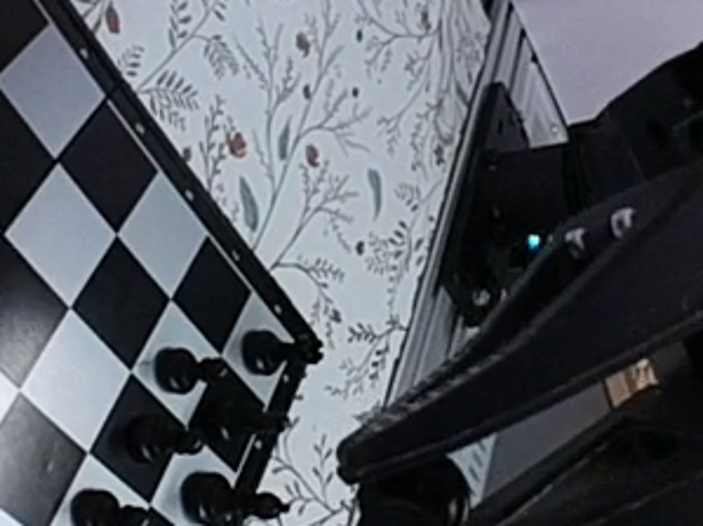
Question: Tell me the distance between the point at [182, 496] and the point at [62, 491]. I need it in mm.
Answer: 51 mm

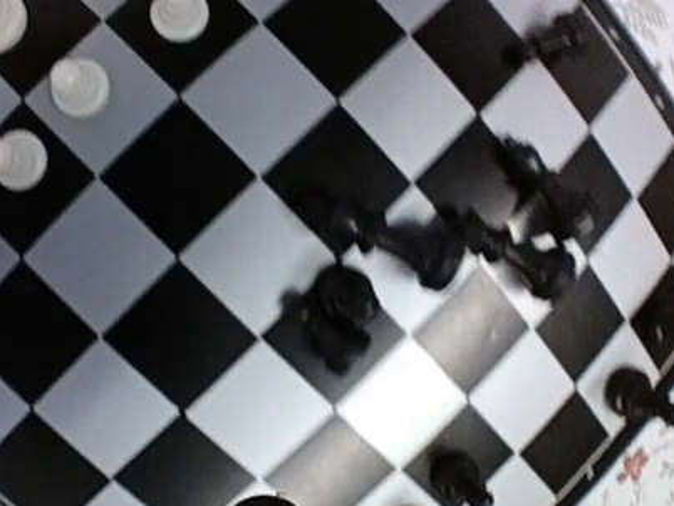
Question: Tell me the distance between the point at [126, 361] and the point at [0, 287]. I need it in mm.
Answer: 42 mm

